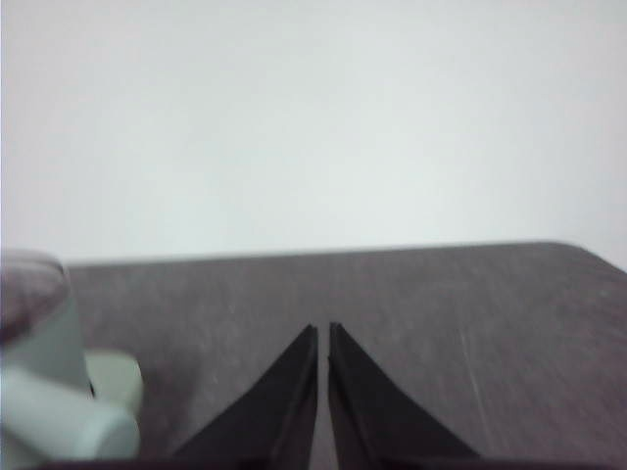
Depth estimate for the point at 241,90, please. I need it in inches. Format: JSON
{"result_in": 26.3}
For this image, determine the depth of the point at 3,119. I need it in inches. Format: JSON
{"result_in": 26.2}
which of the point at 131,328 and the point at 437,186 does the camera see from farther away
Format: JSON
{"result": "point at 437,186"}
Please determine how far apart the point at 437,186 and the point at 300,221 are. I need it in inches. Format: JSON
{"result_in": 9.1}
Tell me the distance from the viewpoint to the point at 437,173. I need it in inches. Format: JSON
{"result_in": 28.0}
What's the camera depth reading for the point at 300,221? I need it in inches. Format: JSON
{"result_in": 29.0}
Distance of the point at 378,135 from the lens? I need it in inches. Format: JSON
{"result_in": 27.3}
